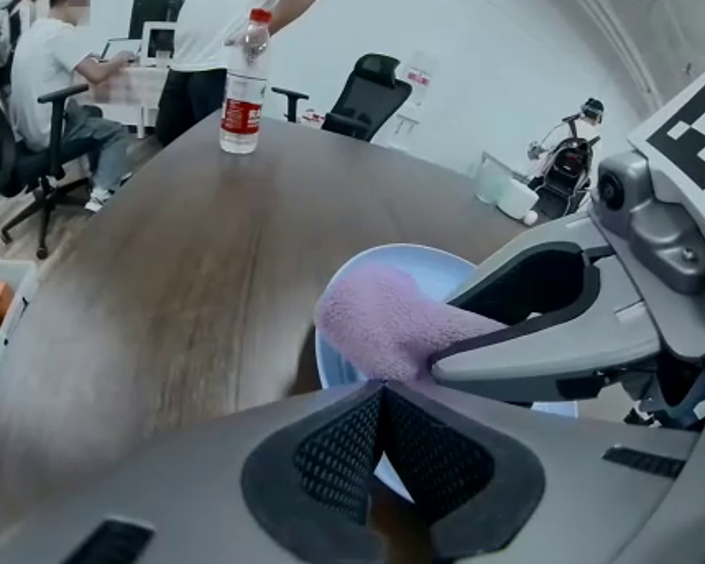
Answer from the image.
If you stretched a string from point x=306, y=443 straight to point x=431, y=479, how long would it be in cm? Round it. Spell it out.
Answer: five centimetres
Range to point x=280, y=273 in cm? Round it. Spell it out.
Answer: twenty-three centimetres
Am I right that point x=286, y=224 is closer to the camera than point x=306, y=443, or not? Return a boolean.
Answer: false
